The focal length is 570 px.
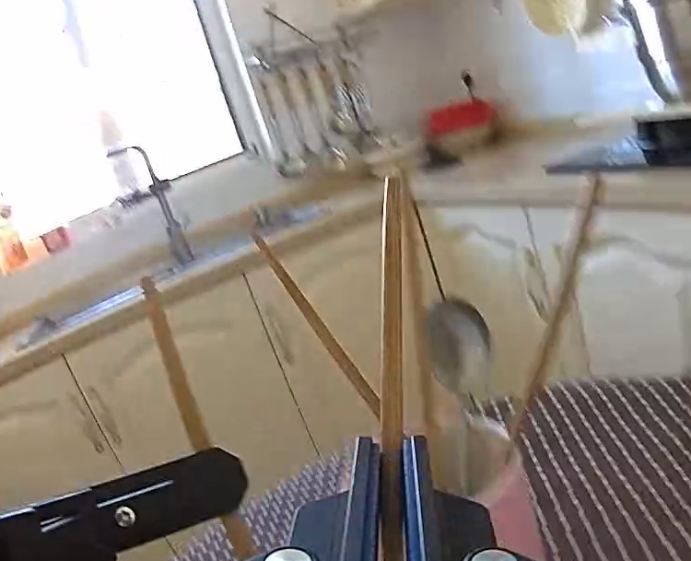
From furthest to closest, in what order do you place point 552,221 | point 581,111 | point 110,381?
point 581,111, point 110,381, point 552,221

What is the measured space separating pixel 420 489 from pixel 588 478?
0.302 metres

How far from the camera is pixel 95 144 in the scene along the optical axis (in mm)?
1658

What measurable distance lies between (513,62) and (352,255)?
867 mm

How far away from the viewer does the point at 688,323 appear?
2.362ft

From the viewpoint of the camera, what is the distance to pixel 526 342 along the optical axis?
1.149m

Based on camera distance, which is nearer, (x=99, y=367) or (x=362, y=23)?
(x=99, y=367)

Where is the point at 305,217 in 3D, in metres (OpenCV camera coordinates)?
(-0.102, -0.158, 1.431)

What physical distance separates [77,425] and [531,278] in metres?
0.994

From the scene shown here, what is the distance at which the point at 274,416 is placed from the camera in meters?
1.281

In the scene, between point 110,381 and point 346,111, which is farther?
point 346,111

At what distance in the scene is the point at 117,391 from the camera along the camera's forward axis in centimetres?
114.4

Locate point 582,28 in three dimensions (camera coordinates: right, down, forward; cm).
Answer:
(58.7, -65.4, 125.7)

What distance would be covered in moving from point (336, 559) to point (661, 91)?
97.6cm

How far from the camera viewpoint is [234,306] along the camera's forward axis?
4.036ft

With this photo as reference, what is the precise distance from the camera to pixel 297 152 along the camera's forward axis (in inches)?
74.08

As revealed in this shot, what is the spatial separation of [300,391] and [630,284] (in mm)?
779

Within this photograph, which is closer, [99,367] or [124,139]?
[99,367]

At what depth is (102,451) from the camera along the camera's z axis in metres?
1.139

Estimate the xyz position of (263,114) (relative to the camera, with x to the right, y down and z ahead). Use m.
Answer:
(-0.275, -0.551, 1.826)

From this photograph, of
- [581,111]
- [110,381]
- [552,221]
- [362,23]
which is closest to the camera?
[552,221]

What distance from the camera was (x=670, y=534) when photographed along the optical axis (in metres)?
0.267

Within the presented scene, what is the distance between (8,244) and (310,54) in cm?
117.6
